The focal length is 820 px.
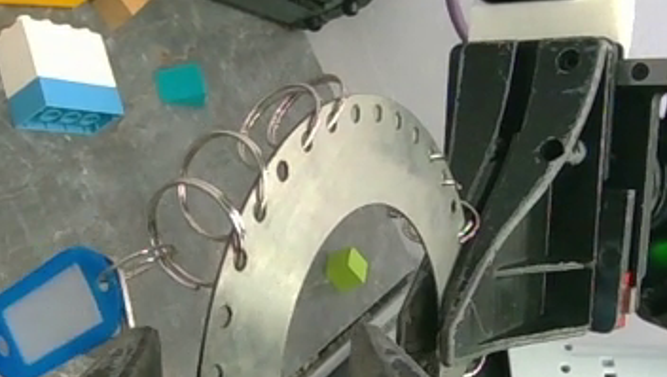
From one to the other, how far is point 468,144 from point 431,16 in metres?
0.58

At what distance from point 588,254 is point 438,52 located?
58.7 centimetres

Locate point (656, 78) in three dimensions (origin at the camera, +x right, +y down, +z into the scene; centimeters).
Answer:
(10.7, -3.6, 28.7)

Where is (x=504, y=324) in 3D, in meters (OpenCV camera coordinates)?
(0.054, 0.044, 0.267)

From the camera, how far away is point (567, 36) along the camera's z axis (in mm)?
312

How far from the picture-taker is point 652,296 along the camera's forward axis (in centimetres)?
39.1

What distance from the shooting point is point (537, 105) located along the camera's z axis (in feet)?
0.93

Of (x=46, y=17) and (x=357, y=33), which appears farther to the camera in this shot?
(x=357, y=33)

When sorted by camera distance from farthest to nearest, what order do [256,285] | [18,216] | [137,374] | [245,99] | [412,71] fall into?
[412,71]
[245,99]
[18,216]
[256,285]
[137,374]

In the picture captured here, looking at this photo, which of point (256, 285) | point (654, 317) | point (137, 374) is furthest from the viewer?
point (654, 317)

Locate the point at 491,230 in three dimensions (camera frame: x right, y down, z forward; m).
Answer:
(0.048, 0.013, 0.256)

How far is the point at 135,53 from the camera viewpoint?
60.3cm

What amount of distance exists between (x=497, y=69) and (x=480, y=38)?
36 mm

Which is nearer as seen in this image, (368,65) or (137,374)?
(137,374)

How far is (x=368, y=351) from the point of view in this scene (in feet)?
0.41

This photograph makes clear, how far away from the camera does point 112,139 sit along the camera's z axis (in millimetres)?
545

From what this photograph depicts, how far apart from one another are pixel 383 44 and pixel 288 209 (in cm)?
72.2

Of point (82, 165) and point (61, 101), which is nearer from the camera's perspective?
point (61, 101)

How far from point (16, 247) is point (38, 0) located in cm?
17.5

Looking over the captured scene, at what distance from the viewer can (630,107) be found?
0.969 feet

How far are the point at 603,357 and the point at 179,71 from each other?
0.36 meters

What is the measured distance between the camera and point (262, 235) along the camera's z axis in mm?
162

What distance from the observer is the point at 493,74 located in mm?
297
